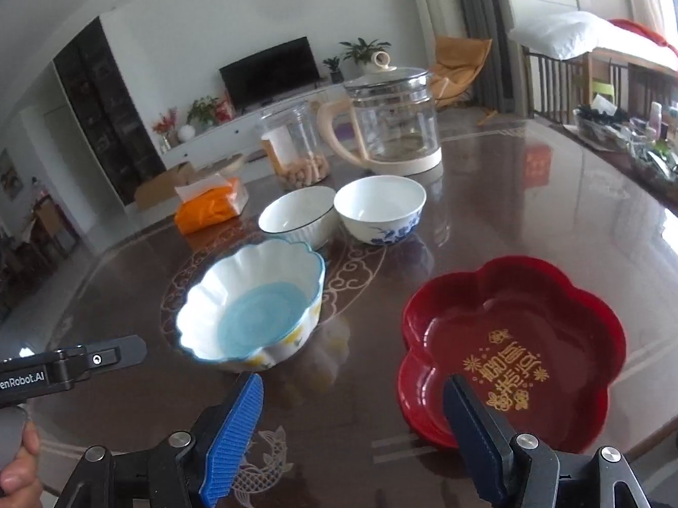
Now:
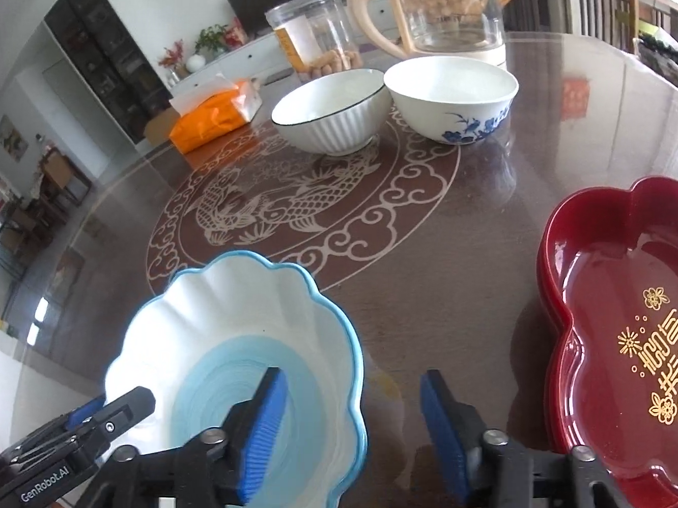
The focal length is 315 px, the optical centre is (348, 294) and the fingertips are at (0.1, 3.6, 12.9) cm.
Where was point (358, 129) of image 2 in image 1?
[316, 236]
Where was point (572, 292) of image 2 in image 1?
[431, 339]
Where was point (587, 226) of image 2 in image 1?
[442, 298]
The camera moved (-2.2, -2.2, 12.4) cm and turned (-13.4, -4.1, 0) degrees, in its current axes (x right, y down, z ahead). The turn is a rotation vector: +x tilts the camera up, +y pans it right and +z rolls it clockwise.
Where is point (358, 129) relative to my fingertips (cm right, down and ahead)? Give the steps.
Same point in image 1: (316, 236)
Lens distortion: too large to triangulate
Depth by eye ≈ 23.2 cm
Right of the camera ≈ 0.8 cm
Down from the camera ≈ -13.5 cm
From the fingertips = (right, down, depth) - fingertips = (0.8, -13.5, 23.2) - (0.1, 3.6, 12.9) = (0.7, -17.1, 10.3) cm
If I closed now, would that point be between the fingertips? no
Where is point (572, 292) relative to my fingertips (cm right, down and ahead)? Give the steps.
Same point in image 1: (431, 339)
Lens distortion: too large to triangulate
Depth by eye ≈ 12.6 cm
Right of the camera ≈ 11.0 cm
Down from the camera ≈ -0.1 cm
From the fingertips = (right, down, depth) - fingertips = (11.0, -0.1, 12.6) - (0.1, 3.6, 12.9) = (10.9, -3.7, -0.3) cm
If I closed now, would that point be between the fingertips? no
